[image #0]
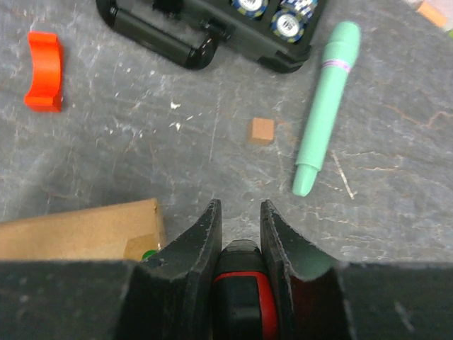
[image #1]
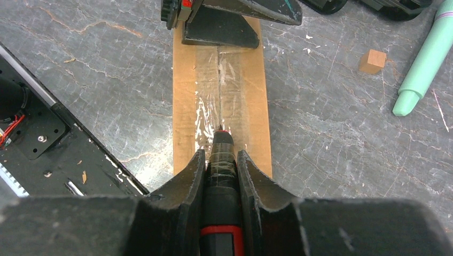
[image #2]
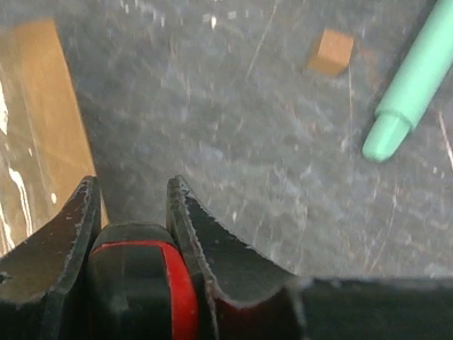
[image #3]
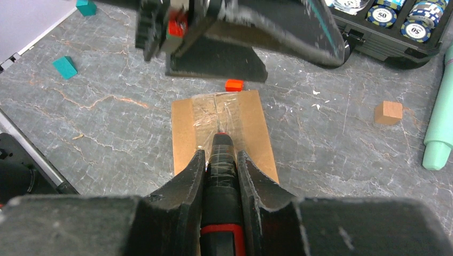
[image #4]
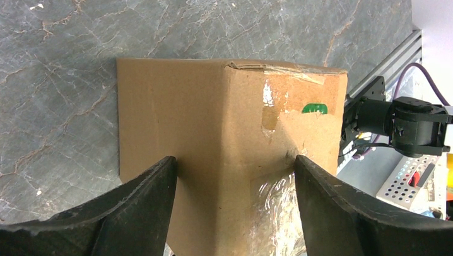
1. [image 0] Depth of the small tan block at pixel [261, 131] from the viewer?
35.4 cm.
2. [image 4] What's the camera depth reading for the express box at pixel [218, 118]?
11.9 cm.
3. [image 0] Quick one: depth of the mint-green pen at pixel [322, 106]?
37.0 cm.
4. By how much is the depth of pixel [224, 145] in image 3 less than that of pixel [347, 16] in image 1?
24.2 cm.
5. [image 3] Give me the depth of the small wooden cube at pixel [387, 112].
32.3 cm.
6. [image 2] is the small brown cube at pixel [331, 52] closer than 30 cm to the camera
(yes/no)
No.
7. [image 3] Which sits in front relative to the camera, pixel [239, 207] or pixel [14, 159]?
Pixel [239, 207].
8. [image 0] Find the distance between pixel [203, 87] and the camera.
37.3 cm.
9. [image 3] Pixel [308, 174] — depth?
32.6 cm.
